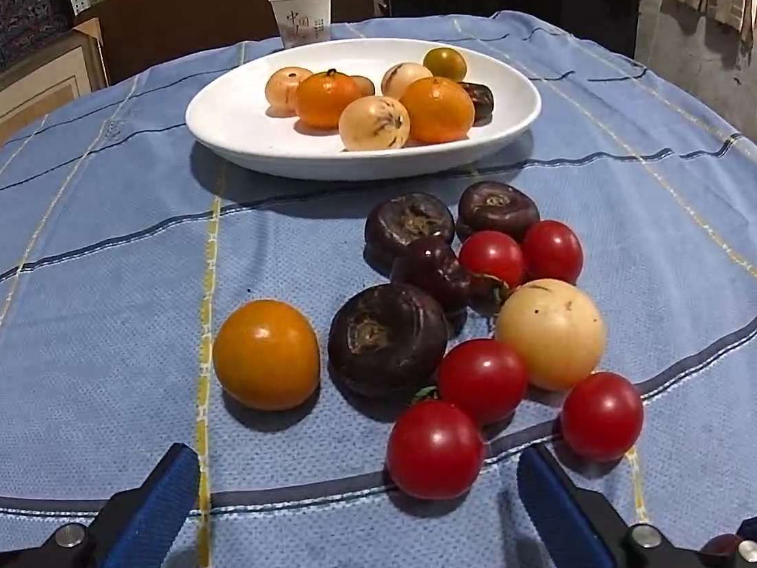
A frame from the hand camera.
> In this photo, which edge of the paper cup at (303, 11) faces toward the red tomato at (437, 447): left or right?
right
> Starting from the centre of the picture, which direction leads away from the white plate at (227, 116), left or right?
right
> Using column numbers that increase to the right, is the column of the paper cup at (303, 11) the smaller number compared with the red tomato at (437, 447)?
yes
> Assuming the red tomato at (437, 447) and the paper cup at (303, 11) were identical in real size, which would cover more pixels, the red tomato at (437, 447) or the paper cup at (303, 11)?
the red tomato
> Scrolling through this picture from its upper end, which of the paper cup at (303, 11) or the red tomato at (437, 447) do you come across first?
the paper cup
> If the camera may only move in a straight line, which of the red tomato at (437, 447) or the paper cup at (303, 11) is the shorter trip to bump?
the red tomato
